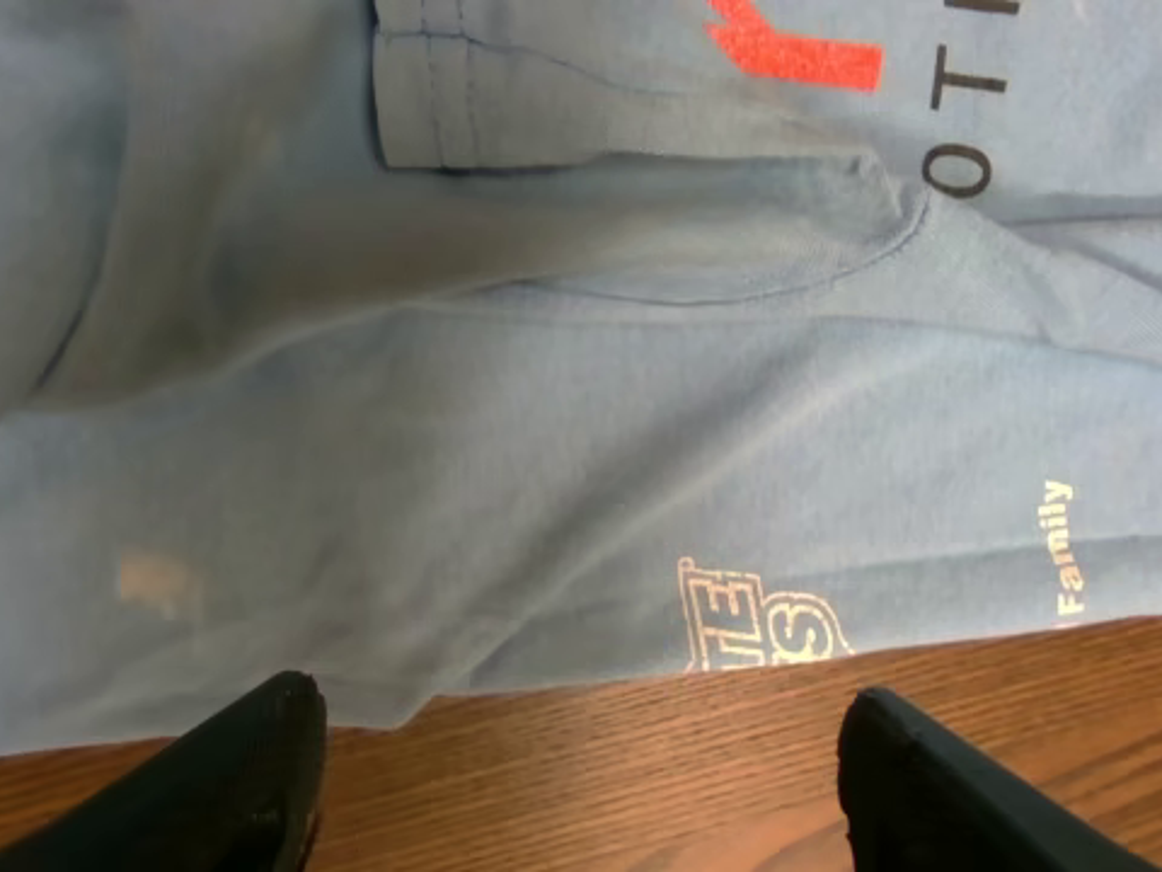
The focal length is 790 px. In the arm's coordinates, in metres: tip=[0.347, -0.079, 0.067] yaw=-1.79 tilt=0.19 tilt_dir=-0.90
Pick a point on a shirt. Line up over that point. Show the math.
Shirt: pixel (536, 437)
Going straight down, the gripper lands at: (542, 487)
Gap right in the image ≈ -0.001 m
Gap up in the image ≈ 0.011 m
Image right, in the arm's axes = (cos(yaw), sin(yaw)) = (cos(-1.79), sin(-1.79)) = (-0.217, -0.976)
Image up, in the arm's axes = (-sin(yaw), cos(yaw)) = (0.976, -0.217)
Move = gap right · image right + gap up · image up = -0.001 · (-0.217, -0.976) + 0.011 · (0.976, -0.217) = (0.011, -0.001) m
Target = tip + move = (0.347, -0.079) + (0.011, -0.001) = (0.358, -0.080) m
Length of the move = √(0.011² + (-0.001)²) = 0.011 m
Lined up before the move (within 0.02 m)? 0.011 < 0.02, so yes
